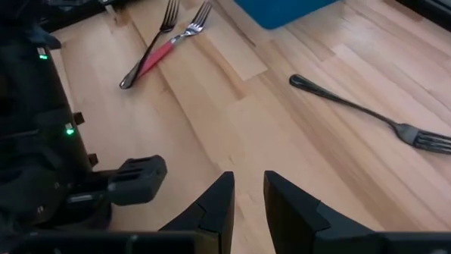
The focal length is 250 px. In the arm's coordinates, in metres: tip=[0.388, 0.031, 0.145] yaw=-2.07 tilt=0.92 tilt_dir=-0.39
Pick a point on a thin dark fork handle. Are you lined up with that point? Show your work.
Thin dark fork handle: pixel (298, 80)
Spot straight below the gripper: (259, 239)
Error right in the picture ≈ 0.064 m
Error up in the picture ≈ 0.198 m
Picture right, in the arm's axes = (cos(yaw), sin(yaw)) = (cos(-2.07), sin(-2.07)) = (-0.479, -0.878)
Picture up, in the arm's axes = (-sin(yaw), cos(yaw)) = (0.878, -0.479)
Move = error right · picture right + error up · picture up = 0.064 · (-0.479, -0.878) + 0.198 · (0.878, -0.479) = (0.143, -0.151) m
Target = tip + move = (0.388, 0.031) + (0.143, -0.151) = (0.531, -0.120) m
Distance to move = √(0.143² + (-0.151)²) = 0.208 m
Lined up (within 0.02 m)? 0.208 ≥ 0.02, so no
